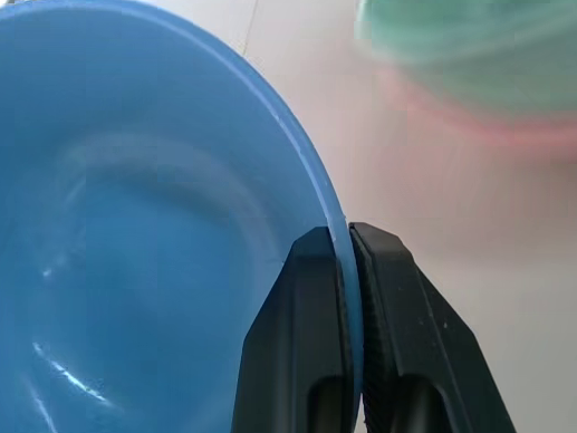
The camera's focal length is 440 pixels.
At what distance from the camera does point <167, 379> appear in inches?

5.0

Find the depth of point <106, 353>. In inches, please.

5.2

I want to know how far point <226, 314> is from the camera. In inches, please.

4.8

Is point <251, 265> less than 8 inches away from where the picture was taken? Write 1 for yes and 0 for no.

1

Distance from point <106, 353> to point <167, 379> in inches?

0.8

